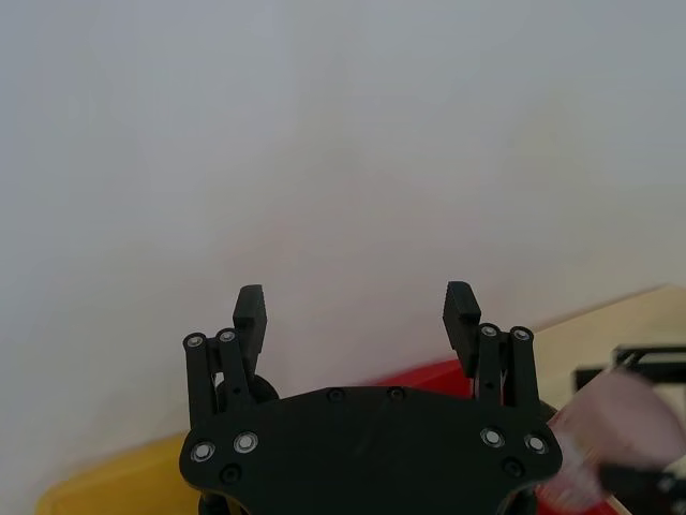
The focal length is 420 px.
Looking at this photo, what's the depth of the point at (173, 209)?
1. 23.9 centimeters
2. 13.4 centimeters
1.
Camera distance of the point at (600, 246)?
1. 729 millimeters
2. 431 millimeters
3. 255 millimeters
2.
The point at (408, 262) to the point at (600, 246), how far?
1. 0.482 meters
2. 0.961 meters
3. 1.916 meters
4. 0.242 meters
4.
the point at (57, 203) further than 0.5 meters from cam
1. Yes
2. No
2.
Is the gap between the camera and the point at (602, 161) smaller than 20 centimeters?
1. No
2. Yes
1.
